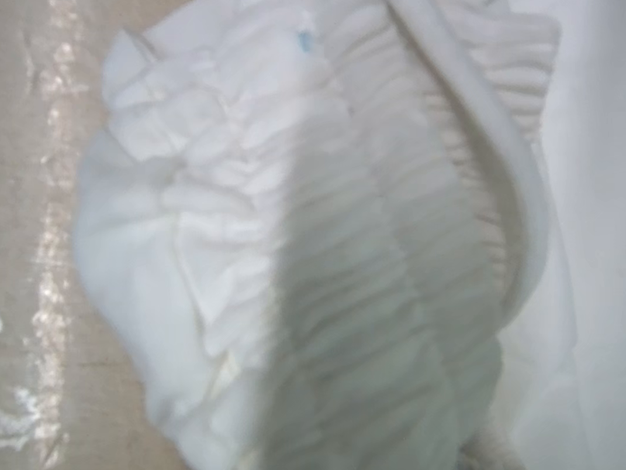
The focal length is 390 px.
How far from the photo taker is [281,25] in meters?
0.076

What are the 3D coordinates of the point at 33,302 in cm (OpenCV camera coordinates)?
(-6.3, 1.4, 10.0)

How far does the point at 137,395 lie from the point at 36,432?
2.1 cm

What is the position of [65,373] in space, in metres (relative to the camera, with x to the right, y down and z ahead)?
(-0.057, 0.030, 0.102)

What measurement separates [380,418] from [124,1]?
4.09 inches

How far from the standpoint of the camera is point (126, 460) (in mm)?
105

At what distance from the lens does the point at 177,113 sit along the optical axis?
0.084m

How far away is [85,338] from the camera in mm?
102

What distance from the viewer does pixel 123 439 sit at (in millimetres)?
104

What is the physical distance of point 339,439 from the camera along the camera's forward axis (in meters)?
0.064

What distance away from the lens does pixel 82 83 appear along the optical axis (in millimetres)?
99

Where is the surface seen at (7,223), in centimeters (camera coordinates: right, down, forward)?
(-6.7, -0.3, 9.8)

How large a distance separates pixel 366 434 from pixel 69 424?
7.6 centimetres

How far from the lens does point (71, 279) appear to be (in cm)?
10.1

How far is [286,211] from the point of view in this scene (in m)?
0.070

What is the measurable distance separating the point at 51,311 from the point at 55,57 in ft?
0.179
